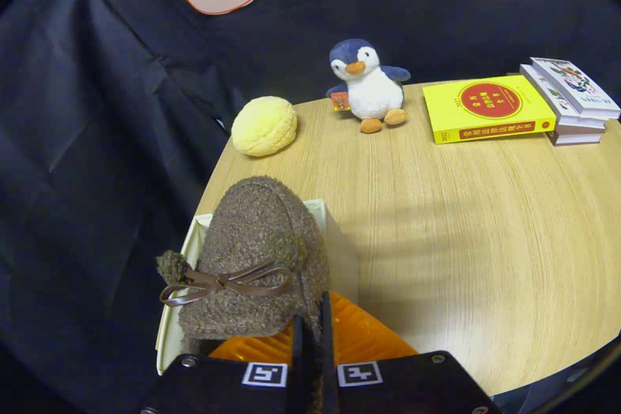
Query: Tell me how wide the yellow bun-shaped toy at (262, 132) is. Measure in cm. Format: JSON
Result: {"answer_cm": 15.2}
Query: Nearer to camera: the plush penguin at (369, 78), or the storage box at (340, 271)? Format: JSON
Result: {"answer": "storage box"}
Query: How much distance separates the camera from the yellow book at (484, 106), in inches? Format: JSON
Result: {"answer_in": 15.9}
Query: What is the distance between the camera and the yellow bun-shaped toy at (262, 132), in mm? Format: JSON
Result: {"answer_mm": 547}
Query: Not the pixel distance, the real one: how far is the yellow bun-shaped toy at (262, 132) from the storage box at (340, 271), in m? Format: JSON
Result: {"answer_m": 0.392}
